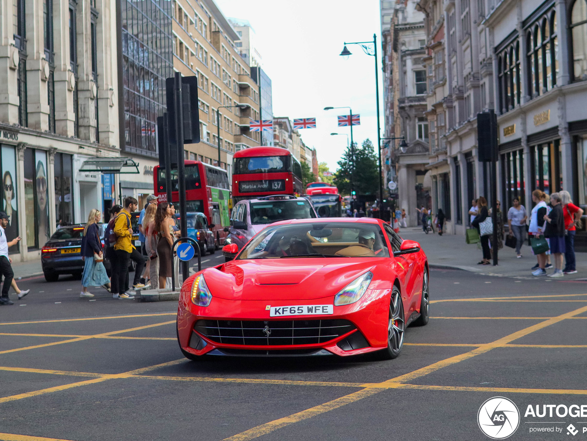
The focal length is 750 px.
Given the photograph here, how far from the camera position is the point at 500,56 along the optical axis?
29938 mm

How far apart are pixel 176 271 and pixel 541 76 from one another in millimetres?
15959

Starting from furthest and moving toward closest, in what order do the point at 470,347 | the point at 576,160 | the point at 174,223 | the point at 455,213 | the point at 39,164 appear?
the point at 455,213 > the point at 39,164 > the point at 576,160 > the point at 174,223 > the point at 470,347

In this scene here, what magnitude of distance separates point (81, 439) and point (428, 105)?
50.9m

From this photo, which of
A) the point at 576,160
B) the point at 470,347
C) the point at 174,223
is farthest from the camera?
the point at 576,160

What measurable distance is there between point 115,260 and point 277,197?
815cm

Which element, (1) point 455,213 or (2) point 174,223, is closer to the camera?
(2) point 174,223

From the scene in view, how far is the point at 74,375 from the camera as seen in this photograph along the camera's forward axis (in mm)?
6377

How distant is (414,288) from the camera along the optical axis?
7929 mm

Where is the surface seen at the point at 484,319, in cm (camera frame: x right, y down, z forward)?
(235, 122, 917)

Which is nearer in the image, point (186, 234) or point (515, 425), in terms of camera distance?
point (515, 425)

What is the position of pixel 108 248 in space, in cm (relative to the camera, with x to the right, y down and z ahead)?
(-342, 52, 1390)

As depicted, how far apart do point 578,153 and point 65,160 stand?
2524 centimetres

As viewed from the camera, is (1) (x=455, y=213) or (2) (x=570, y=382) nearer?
(2) (x=570, y=382)

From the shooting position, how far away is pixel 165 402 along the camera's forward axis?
521cm

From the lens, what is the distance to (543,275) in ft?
50.6

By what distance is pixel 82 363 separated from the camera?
6.98 meters

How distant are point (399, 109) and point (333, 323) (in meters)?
61.7

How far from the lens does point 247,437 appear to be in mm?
4258

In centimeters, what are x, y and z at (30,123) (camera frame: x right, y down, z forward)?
(-1186, -438, 3382)

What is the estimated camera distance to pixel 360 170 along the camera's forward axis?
7623 centimetres

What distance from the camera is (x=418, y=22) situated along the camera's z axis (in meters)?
70.9

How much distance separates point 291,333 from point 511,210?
1517 centimetres
